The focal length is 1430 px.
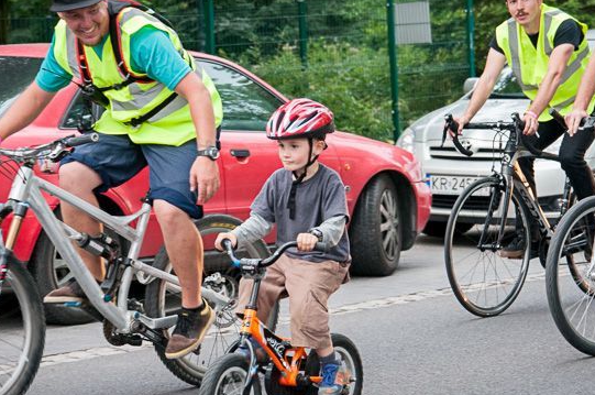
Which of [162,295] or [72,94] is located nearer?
[162,295]

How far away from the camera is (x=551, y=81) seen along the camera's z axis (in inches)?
329

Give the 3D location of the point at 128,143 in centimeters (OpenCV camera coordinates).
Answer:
(-74, -24, 631)

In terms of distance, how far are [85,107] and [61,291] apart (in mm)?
2445

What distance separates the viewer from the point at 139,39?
6.00 meters

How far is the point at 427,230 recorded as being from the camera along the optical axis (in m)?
12.5

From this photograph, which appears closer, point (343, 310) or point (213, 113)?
point (213, 113)

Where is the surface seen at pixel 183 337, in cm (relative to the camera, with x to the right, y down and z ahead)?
(-48, 59, 606)

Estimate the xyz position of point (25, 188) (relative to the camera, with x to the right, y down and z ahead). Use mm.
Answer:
(-1107, -36, 5867)

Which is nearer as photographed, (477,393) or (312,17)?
(477,393)

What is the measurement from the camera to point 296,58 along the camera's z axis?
16.7 m

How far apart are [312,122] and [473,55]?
46.4 ft

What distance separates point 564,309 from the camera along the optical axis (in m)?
6.84

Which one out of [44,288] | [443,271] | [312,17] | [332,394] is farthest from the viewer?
[312,17]

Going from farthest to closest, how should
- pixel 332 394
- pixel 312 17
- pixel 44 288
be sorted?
pixel 312 17 → pixel 44 288 → pixel 332 394

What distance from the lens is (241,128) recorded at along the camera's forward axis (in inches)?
360

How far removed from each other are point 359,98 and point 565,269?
10.9 metres

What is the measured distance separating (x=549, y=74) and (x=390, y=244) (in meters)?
2.33

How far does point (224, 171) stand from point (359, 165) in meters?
1.45

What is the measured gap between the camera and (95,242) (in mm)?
6118

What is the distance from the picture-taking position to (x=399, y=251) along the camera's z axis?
1035 centimetres

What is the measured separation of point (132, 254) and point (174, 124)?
1.92ft

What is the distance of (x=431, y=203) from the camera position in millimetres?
11730
